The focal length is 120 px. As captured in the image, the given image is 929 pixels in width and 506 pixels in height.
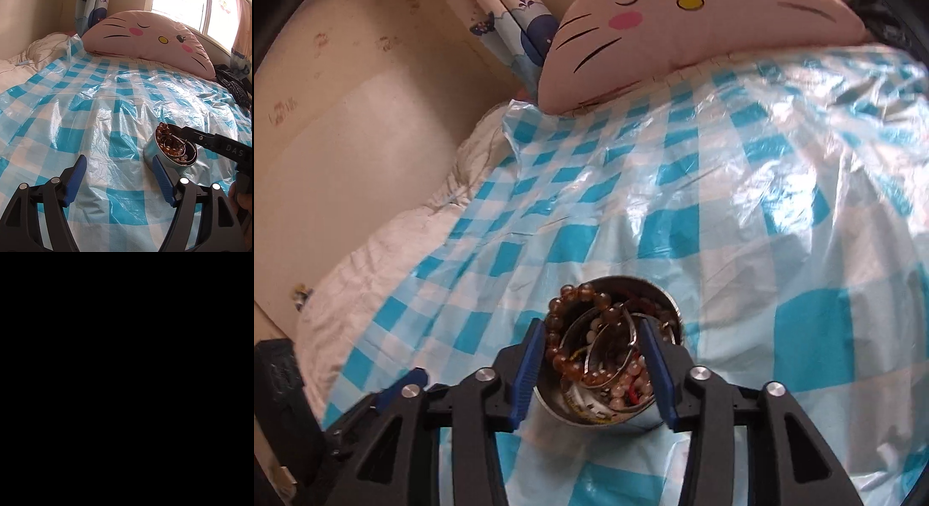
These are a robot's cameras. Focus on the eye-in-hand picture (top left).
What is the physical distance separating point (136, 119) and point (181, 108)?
0.182 m

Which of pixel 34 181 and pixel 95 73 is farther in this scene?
pixel 95 73

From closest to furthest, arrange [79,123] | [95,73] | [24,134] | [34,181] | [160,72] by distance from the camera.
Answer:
[34,181] < [24,134] < [79,123] < [95,73] < [160,72]

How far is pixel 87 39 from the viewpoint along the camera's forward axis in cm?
61.8

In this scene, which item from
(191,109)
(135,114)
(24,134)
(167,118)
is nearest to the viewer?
(24,134)

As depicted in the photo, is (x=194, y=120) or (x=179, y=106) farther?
(x=179, y=106)

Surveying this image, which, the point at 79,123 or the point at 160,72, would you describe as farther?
the point at 160,72

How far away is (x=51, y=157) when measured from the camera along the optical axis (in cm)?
16.2

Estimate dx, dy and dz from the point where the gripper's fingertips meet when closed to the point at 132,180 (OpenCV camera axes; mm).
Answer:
(18, 47, 38)

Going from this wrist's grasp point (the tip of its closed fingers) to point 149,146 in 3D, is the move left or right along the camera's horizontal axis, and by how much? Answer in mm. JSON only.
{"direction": "right", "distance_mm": 48}

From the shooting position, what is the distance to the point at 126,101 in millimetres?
316

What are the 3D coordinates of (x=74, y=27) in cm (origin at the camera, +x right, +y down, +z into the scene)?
(-42.1, -84.0, 68.6)

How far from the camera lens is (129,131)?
0.779 ft

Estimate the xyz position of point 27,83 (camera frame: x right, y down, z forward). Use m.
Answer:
(-0.303, -0.135, 0.256)

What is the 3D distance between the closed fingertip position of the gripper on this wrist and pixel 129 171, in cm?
6.1

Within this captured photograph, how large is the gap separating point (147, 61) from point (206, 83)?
45.5 cm

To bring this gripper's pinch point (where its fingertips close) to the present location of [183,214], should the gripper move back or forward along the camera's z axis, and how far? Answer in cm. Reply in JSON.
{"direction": "back", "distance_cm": 8.4}

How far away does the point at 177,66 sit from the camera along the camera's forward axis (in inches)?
29.01

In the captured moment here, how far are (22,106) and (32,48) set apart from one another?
55.0 centimetres

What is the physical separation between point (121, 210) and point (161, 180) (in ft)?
0.250

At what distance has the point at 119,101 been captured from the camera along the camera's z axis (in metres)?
0.302

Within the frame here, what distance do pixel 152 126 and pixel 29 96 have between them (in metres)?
0.320

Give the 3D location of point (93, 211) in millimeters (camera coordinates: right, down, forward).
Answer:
(-38, 103, 113)

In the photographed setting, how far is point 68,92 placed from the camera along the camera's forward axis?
29.8 cm

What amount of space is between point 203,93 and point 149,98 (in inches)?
16.67

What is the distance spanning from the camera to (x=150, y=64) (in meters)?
0.711

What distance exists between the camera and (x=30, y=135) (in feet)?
0.542
